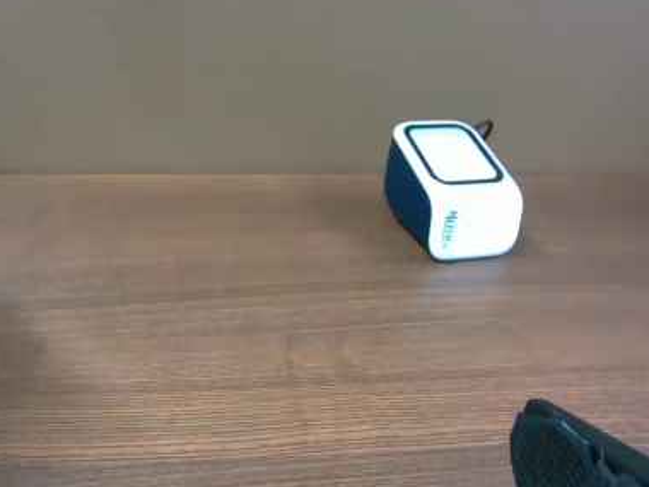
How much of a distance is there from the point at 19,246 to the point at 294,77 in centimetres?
32.1

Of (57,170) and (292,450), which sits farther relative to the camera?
(57,170)

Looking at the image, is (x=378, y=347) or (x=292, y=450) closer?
(x=292, y=450)

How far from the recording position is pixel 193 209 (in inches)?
20.84

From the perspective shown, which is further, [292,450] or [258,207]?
[258,207]

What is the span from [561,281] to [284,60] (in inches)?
13.02

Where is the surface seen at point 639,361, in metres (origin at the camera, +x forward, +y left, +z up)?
(0.415, -0.213, -0.080)

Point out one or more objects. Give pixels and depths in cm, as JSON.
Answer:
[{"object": "plain brown wall", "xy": [207, 29], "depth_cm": 53.3}]

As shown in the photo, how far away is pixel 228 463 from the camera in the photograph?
0.949ft

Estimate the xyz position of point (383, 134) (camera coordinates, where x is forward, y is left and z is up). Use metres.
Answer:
(0.641, -0.064, 0.124)

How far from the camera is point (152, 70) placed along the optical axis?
540 millimetres

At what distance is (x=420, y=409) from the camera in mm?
344

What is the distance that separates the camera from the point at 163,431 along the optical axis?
0.299m

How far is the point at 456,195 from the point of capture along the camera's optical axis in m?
0.482

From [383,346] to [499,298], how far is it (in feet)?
0.401

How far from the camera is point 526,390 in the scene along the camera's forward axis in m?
0.373

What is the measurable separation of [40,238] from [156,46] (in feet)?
0.726

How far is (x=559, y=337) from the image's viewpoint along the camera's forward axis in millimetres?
427
